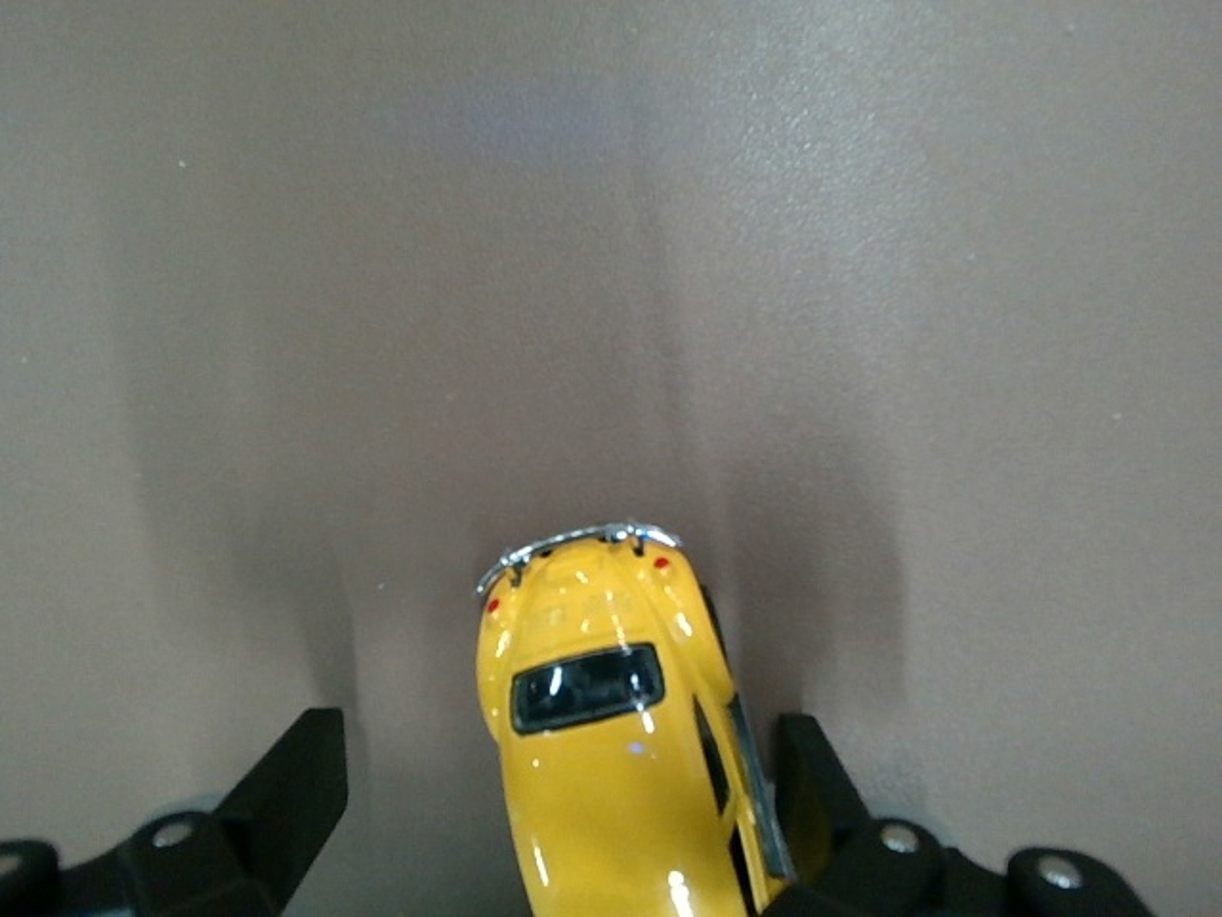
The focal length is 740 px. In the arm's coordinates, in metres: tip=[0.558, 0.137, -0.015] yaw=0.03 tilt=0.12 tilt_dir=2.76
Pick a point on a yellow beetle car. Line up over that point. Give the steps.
Yellow beetle car: at (638, 803)
Spot straight below the gripper: (567, 730)
Gap right in the image: about 0.019 m
Gap up in the image: about 0.008 m (measured in the arm's xy plane; from this camera angle, the point appears below the landing spot)
Image right, in the arm's axes = (cos(yaw), sin(yaw)) = (cos(0.03), sin(0.03)) = (1.000, 0.030)
Image up, in the arm's axes = (-sin(yaw), cos(yaw)) = (-0.030, 1.000)
Move = gap right * image right + gap up * image up = 0.019 * (1.000, 0.030) + 0.008 * (-0.030, 1.000) = (0.019, 0.009) m
New position = tip + move = (0.558, 0.137) + (0.019, 0.009) = (0.577, 0.146) m
Distance to move = sqrt(0.019^2 + 0.009^2) = 0.021 m
Lined up before moving (within 0.02 m)? 0.021 >= 0.02, so no
